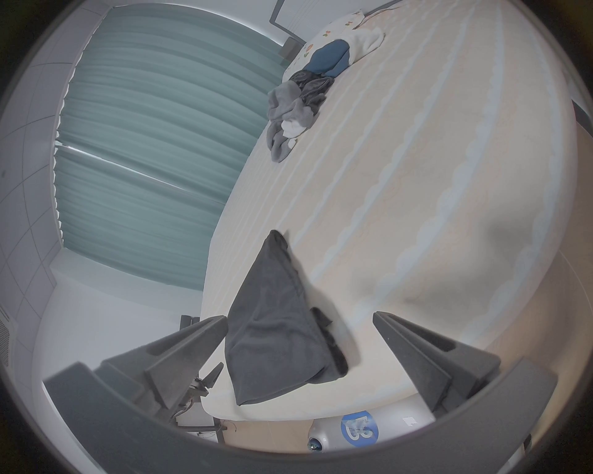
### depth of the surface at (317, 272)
19.9 centimeters, roughly.

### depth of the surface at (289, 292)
20.8 centimeters, roughly.

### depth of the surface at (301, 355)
14.9 centimeters, roughly.

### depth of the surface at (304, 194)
28.1 centimeters, roughly.

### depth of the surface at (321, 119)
31.9 centimeters, roughly.

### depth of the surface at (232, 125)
122.0 centimeters, roughly.

